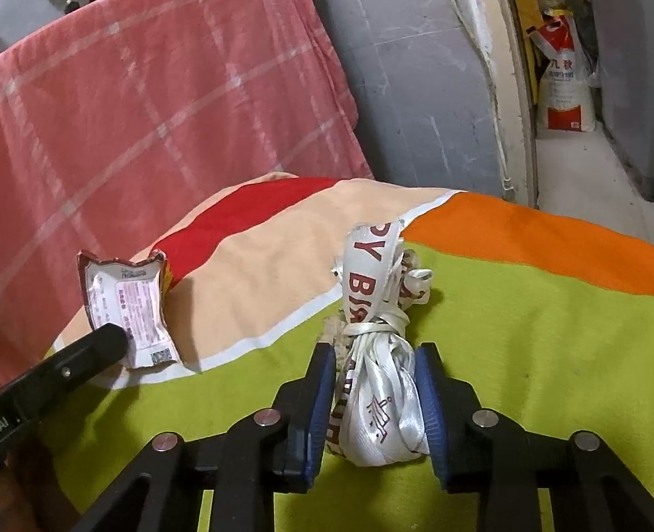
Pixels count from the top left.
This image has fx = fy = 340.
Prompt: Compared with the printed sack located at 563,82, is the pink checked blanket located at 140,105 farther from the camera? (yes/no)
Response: No.

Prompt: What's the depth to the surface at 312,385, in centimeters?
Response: 9.1 cm.

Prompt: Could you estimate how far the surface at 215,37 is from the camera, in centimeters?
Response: 26.9 cm.

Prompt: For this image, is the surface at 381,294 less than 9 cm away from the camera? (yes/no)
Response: No.

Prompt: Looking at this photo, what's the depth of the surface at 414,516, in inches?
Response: 3.6 in.

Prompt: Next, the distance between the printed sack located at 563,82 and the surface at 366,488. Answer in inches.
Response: 55.4 in.

